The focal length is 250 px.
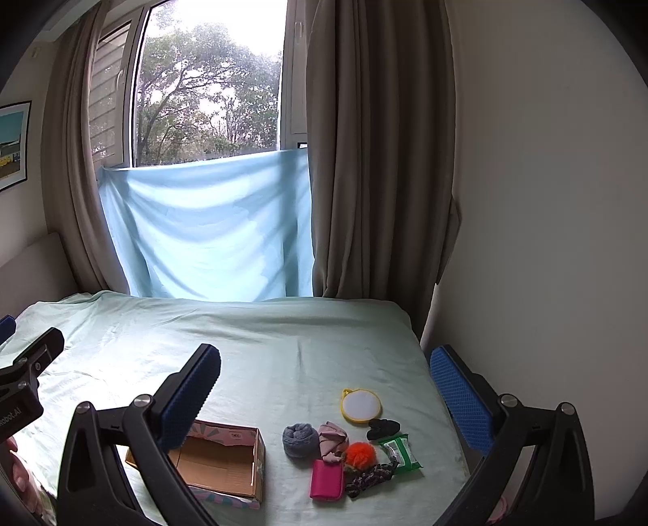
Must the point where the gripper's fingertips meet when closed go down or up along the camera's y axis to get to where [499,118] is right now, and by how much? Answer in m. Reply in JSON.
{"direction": "up", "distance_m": 0.488}

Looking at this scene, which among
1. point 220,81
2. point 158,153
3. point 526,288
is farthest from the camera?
point 158,153

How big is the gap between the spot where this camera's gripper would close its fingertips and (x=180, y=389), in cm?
7.8

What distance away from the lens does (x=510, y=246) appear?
0.532 meters

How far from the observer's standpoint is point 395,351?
0.757 m

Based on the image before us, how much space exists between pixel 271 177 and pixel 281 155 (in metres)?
0.106

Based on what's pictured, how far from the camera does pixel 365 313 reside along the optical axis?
2.966 feet

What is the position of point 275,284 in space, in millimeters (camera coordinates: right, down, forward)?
(-239, 50, 1220)

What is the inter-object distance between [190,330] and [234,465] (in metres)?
0.551

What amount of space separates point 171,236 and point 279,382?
903 mm

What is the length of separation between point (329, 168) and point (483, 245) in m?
0.568

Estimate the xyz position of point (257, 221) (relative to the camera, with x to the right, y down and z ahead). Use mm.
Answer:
(-296, -239, 1075)

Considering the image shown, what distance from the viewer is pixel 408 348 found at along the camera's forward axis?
761mm

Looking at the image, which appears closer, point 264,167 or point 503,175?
point 503,175

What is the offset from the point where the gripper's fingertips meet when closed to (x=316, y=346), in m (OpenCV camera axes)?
(-0.026, 0.197, 0.654)

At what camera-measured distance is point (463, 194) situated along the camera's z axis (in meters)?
0.751

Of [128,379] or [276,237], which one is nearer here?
[128,379]

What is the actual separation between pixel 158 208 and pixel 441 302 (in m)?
1.366

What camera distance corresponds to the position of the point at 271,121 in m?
0.960

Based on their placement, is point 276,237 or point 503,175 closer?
point 503,175

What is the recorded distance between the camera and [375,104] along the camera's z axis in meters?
0.735

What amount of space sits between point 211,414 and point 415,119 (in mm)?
1154

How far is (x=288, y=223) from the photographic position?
1.097 meters

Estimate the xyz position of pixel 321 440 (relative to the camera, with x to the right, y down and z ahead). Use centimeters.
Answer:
(-0.5, 36.4, 45.8)

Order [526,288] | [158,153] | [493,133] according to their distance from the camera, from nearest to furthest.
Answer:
[526,288] < [493,133] < [158,153]

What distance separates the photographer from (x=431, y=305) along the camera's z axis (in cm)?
102.9

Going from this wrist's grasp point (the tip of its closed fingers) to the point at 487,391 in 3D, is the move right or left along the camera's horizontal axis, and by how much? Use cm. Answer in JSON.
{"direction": "right", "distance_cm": 6.2}
